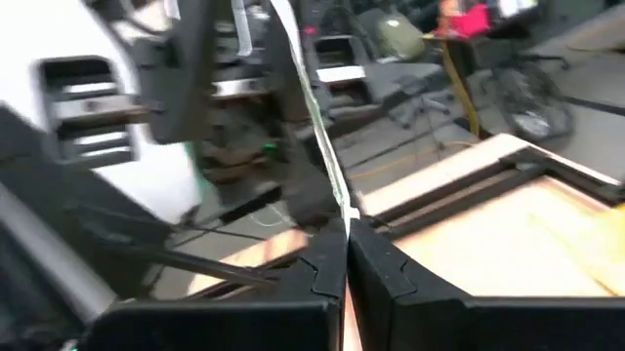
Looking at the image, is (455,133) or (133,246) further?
(455,133)

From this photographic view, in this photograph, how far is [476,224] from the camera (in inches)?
19.37

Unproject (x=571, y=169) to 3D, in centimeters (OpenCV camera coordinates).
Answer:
(38.7, -1.0, 47.7)

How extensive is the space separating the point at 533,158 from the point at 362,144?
274.8 centimetres

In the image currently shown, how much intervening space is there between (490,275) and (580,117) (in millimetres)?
2300

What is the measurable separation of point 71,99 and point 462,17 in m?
2.146

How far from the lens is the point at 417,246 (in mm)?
509

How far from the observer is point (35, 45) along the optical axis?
226.0 cm

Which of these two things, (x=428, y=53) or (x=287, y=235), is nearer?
(x=287, y=235)

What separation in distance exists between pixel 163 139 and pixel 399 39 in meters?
3.046

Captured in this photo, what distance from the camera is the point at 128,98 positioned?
0.174 m

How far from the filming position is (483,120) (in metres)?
2.492

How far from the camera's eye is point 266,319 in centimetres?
3.5

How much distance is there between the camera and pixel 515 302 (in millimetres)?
35

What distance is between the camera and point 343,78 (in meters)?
0.222

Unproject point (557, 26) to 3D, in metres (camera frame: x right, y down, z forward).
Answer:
(2.516, -1.559, 3.287)

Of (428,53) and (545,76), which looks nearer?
(545,76)

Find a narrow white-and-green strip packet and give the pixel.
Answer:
(316, 127)
